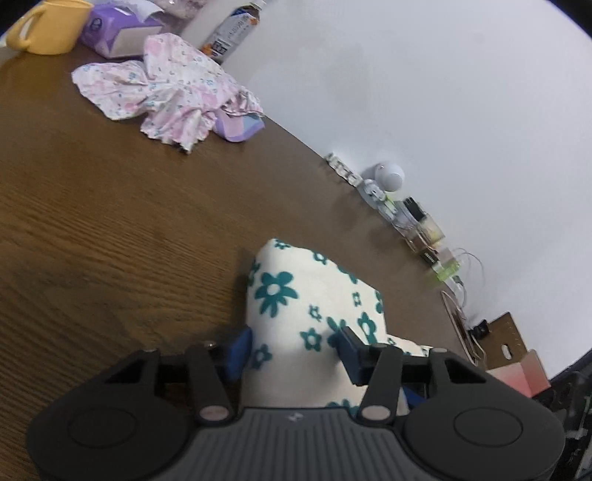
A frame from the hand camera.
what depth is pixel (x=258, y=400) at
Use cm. 12.2 centimeters, roughly.
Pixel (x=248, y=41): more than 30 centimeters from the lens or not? yes
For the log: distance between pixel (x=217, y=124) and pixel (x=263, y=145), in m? roughly 0.119 meters
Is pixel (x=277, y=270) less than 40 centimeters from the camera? yes
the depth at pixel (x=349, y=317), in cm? The depth is 18.4 centimeters.
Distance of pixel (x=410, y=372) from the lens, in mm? That's 90 millimeters.
